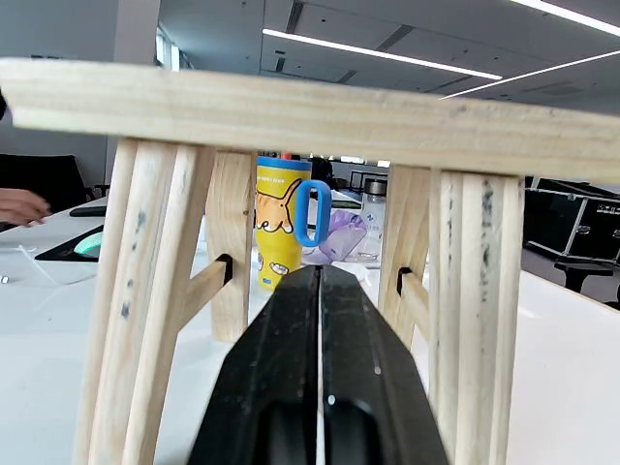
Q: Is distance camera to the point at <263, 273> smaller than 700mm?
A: Yep.
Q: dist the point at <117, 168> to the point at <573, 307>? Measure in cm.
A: About 68.6cm apart.
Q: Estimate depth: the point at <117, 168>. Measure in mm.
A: Around 88mm.
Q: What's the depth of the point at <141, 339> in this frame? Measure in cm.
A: It's about 9.0cm away.
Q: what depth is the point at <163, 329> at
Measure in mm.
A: It's about 91mm away.
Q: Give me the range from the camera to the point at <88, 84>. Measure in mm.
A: 76mm from the camera.
